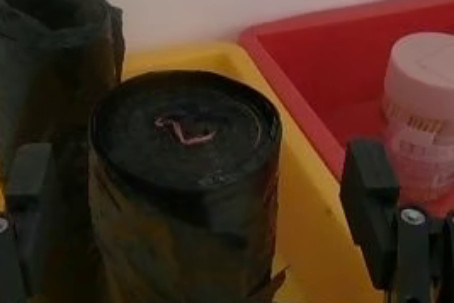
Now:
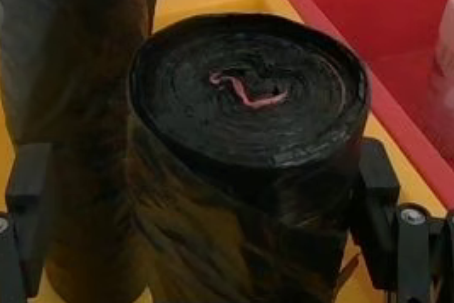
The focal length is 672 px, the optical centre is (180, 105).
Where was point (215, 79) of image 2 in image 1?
[159, 122]
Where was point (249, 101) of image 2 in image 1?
[184, 139]
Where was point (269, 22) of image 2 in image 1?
[206, 78]
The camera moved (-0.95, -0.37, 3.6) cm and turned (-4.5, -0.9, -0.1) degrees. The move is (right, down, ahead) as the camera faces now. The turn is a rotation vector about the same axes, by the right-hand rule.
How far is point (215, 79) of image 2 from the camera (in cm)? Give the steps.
Same point in image 1: (159, 122)
Lens distortion: small
With the camera's turn undone = (159, 122) rotated by (4.5, 0.9, 0.1) degrees = (170, 69)
Shift in x = 170 - 215 = -45 px
Pixels from centre = 170 - 180 = -10 px
Depth = (focal length * move right - pixels from centre * move ahead) / shift = (672 * (-0.95) - (-10) * 3.6) / (-45) = (-638.4 - (-36)) / (-45) = -602.4 / (-45) = 13.4 cm
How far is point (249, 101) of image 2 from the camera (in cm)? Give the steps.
Same point in image 1: (184, 139)
Lens distortion: small
With the camera's turn undone = (184, 139) rotated by (4.5, 0.9, 0.1) degrees = (195, 86)
Shift in x = 195 - 249 = -54 px
Pixels from centre = 195 - 180 = 15 px
Depth = (focal length * move right - pixels from centre * move ahead) / shift = (672 * (-0.95) - 15 * 3.6) / (-54) = (-638.4 - 54) / (-54) = -692.4 / (-54) = 12.8 cm
